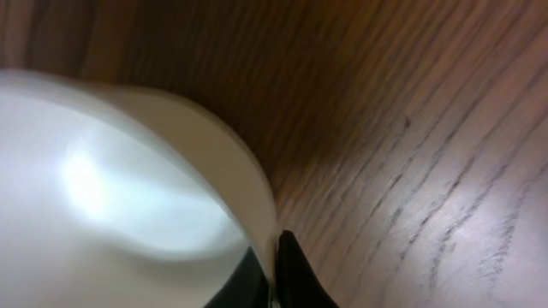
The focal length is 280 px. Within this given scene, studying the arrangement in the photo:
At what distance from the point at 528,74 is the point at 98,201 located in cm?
16.6

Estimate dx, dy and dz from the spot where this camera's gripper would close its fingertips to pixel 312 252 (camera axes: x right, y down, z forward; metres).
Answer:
(0.017, 0.007, 0.020)

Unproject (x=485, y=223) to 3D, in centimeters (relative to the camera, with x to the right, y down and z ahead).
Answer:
(7.3, 2.4, 9.4)

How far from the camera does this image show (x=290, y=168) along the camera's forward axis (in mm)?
105

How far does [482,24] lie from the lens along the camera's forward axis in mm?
76

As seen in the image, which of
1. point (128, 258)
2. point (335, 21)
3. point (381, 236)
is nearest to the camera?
point (335, 21)

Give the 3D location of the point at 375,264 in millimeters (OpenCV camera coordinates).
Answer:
(41, 44, 110)

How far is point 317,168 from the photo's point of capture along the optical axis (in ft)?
0.334

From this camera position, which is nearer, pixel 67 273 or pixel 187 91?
pixel 187 91

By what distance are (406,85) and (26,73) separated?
0.153 metres

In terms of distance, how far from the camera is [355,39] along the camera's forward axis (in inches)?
3.33

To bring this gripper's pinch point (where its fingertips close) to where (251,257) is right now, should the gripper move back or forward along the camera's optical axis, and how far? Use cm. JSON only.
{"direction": "back", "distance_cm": 1.9}

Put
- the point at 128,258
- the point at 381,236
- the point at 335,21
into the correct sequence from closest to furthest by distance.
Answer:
the point at 335,21
the point at 381,236
the point at 128,258

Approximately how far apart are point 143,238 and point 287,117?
0.091 meters

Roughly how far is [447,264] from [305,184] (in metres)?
0.060

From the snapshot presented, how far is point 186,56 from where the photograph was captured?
0.328 ft

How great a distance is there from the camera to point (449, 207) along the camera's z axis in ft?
0.311

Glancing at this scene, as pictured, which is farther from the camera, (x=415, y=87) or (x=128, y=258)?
(x=128, y=258)

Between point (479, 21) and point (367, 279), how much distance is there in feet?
0.318

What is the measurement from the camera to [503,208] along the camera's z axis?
90 millimetres

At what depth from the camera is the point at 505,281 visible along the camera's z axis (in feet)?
0.324

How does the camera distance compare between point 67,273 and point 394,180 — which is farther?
point 67,273

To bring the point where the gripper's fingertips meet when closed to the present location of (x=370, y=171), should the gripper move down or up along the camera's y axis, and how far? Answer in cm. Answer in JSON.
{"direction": "up", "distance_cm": 2.8}

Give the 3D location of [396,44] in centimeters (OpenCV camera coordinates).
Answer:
(3.7, -3.3, 8.2)

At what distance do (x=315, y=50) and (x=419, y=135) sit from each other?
0.043 metres

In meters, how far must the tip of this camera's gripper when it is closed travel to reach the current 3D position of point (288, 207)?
0.021

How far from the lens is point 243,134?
4.11 inches
